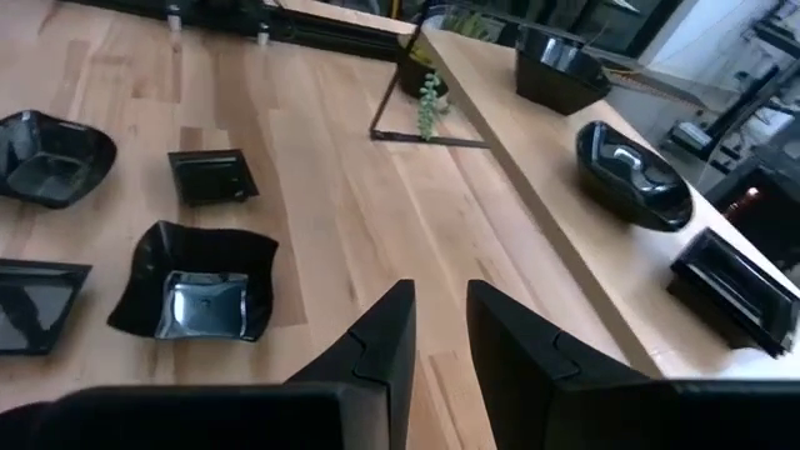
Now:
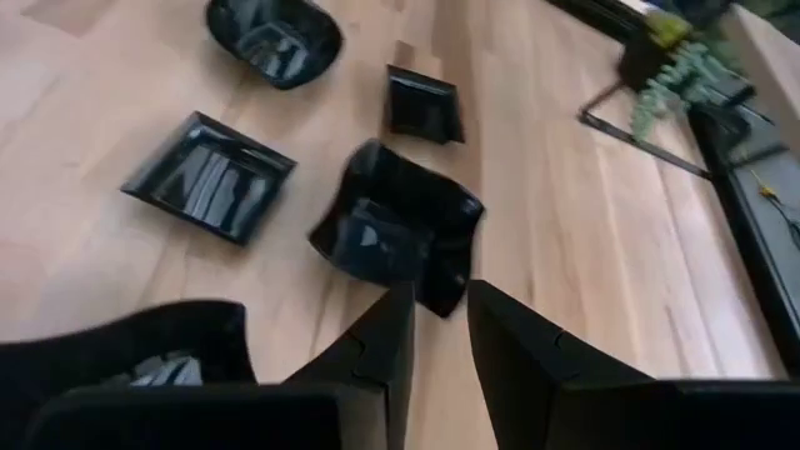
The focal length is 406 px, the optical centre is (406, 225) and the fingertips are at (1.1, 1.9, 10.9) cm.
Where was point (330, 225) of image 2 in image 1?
[137, 307]
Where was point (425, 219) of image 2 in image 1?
[234, 269]
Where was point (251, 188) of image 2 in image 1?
[52, 302]
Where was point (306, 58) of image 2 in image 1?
[85, 171]
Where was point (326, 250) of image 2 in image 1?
[131, 327]
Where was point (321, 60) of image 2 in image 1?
[97, 170]
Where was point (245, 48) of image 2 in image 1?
[15, 182]
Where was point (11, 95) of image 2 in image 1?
out of view
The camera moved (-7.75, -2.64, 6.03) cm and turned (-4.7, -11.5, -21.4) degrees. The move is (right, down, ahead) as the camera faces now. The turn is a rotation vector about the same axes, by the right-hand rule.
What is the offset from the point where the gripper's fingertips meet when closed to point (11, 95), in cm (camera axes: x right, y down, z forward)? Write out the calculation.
Same point in image 1: out of view, so can't triangulate
Estimated depth ≈ 20.1 cm
Right of the camera ≈ -19.8 cm
Down from the camera ≈ -6.5 cm
From the fingertips = (right, down, depth) - fingertips = (-19.8, -6.5, 20.1) - (1.1, 1.9, 10.9) = (-20.9, -8.4, 9.2) cm
Between the fingers? no
